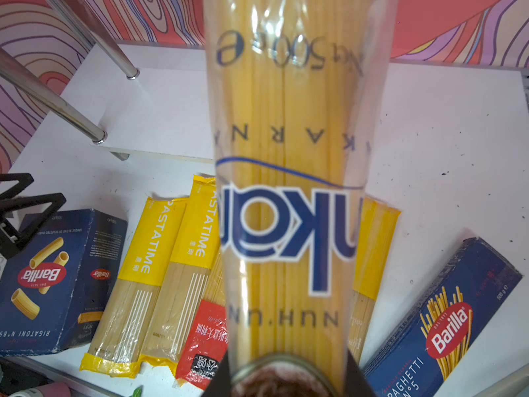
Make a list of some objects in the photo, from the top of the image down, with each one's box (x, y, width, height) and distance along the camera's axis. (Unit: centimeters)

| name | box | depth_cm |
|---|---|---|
| yellow pasta package | [139, 176, 81, 198] | 38.5 |
| yellow pasta package | [348, 196, 52, 167] | 36.8 |
| yellow pasta package | [80, 198, 108, 180] | 34.3 |
| blue spaghetti box | [364, 238, 158, 159] | 29.2 |

